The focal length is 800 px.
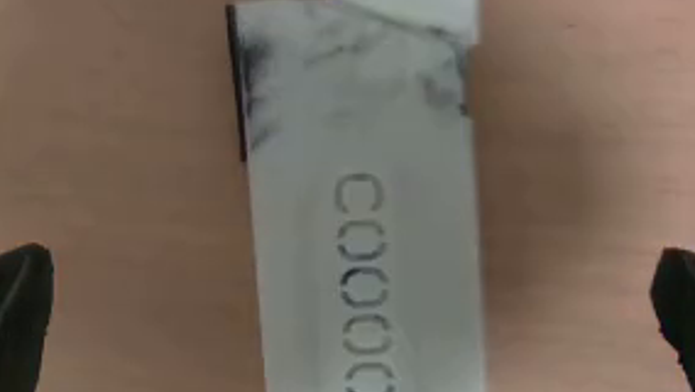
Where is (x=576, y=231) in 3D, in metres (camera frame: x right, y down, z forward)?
(0.048, 0.008, 0.171)

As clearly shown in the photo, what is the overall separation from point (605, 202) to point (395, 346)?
5.7 cm

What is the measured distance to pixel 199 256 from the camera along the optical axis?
0.16 m

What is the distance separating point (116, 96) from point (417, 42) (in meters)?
0.06

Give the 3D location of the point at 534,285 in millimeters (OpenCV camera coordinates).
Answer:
(39, 19, 169)

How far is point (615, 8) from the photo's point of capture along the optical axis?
0.18 meters

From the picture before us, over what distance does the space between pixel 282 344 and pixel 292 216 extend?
2.5 cm

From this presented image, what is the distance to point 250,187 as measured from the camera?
0.16 meters

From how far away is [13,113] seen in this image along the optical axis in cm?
16.7

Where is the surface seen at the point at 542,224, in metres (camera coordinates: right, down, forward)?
(0.040, 0.006, 0.171)

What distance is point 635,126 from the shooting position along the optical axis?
17.6 centimetres

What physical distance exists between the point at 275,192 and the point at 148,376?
1.82 inches

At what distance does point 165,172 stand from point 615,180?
3.73 inches

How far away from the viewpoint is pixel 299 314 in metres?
0.15

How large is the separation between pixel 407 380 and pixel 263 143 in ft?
0.18

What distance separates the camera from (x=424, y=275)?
15.6cm

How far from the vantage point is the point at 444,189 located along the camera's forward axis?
0.524ft

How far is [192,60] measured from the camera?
17.1 centimetres
